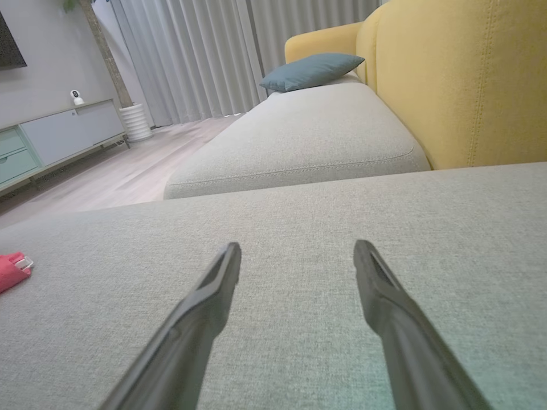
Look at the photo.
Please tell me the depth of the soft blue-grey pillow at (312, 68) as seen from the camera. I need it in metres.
1.545 metres
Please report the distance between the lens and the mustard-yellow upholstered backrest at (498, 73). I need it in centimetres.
36.1 centimetres
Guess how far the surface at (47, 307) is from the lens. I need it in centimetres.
22.2 centimetres
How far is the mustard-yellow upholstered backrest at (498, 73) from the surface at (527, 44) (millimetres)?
42 millimetres
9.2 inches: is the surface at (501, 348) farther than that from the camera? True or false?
false
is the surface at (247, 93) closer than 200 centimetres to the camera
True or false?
false
